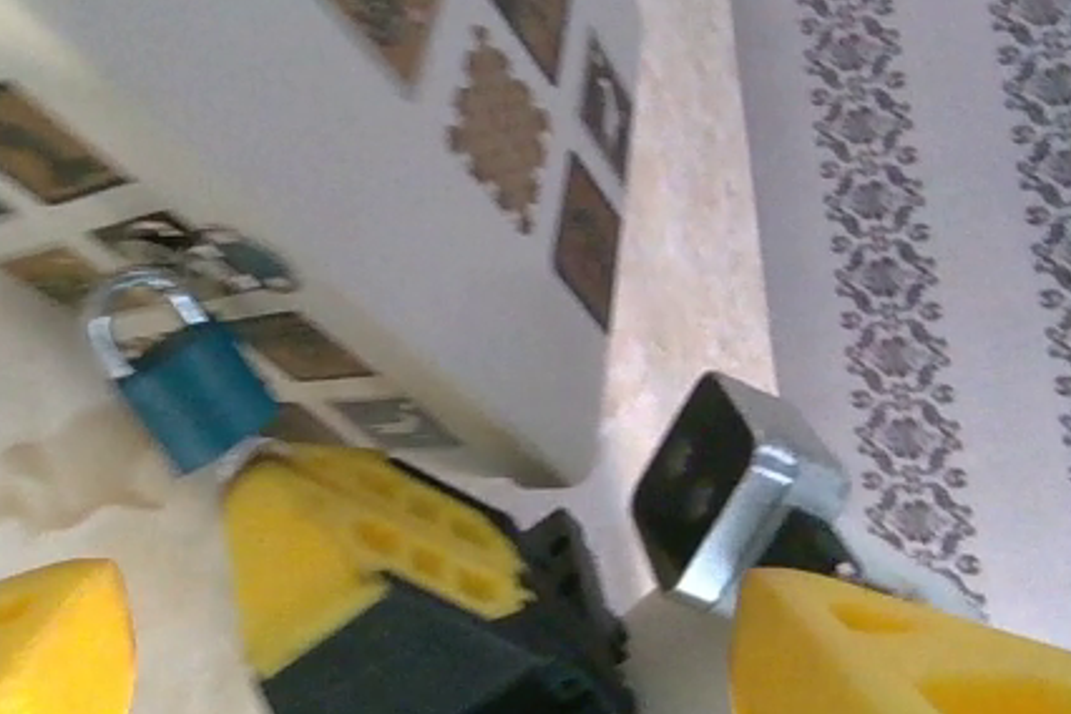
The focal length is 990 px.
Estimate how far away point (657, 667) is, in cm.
22.3
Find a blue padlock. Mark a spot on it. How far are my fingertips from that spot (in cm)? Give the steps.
Where the fingertips would meet: at (431, 615), depth ~ 9.4 cm
Blue padlock: at (192, 390), depth ~ 19.3 cm
Ahead = object depth - fingertip depth = 19.3 - 9.4 = 9.9 cm
Right of the fingertips ~ -4.6 cm
Down from the fingertips ~ -0.8 cm
Straight-line distance = sqrt(ahead**2 + right**2 + down**2) = sqrt(9.9**2 + (-4.6)**2 + (-0.8)**2) = 10.9 cm
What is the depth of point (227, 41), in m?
0.165
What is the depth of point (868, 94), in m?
0.763
